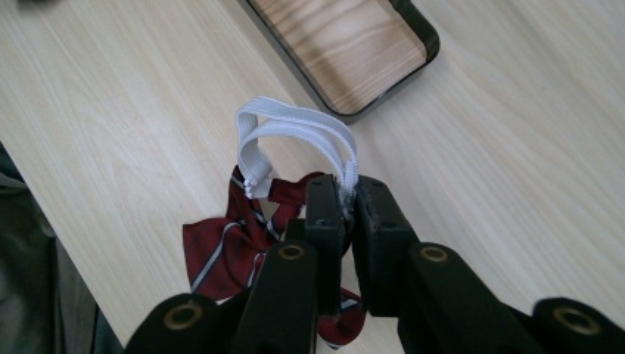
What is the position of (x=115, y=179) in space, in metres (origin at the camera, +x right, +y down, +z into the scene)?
(-0.158, 0.002, 0.256)

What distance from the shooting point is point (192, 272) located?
0.24m

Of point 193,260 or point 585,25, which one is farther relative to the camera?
point 585,25

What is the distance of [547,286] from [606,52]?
196 millimetres

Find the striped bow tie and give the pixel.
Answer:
[227,247]

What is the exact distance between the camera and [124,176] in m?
0.26

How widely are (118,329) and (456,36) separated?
35.6 cm

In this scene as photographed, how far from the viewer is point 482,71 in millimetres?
260

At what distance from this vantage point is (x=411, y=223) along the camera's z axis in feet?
0.82

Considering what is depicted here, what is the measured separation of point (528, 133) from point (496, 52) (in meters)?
0.07

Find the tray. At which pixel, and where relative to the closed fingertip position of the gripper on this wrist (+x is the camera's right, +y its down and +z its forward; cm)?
(354, 50), offset (2.5, -10.6, 14.1)

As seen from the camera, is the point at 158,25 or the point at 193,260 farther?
the point at 158,25

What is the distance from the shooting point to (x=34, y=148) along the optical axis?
260 millimetres

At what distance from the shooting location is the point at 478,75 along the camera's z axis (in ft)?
0.85

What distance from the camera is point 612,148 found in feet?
0.83

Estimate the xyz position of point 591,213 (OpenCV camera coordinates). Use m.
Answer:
(0.218, 0.028, 0.247)

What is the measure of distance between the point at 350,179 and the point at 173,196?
0.644 ft

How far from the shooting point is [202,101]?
262 millimetres
